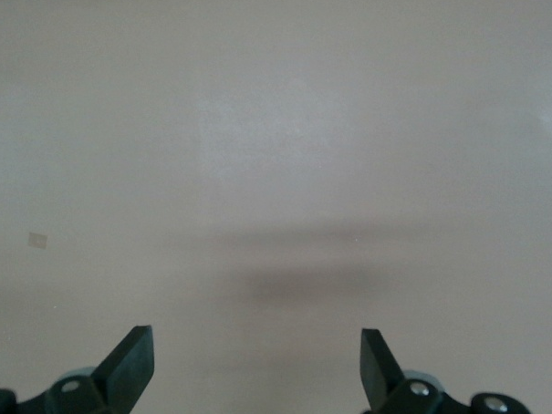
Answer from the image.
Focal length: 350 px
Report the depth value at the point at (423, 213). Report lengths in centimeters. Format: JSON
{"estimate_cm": 56.5}
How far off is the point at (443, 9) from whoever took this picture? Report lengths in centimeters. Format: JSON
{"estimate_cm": 53.6}
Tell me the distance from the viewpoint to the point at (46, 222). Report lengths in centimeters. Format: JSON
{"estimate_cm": 58.7}
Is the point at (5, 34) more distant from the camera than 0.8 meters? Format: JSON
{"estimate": false}
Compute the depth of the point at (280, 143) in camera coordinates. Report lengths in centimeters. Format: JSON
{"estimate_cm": 56.3}
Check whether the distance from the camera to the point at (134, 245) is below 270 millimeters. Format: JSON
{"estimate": false}
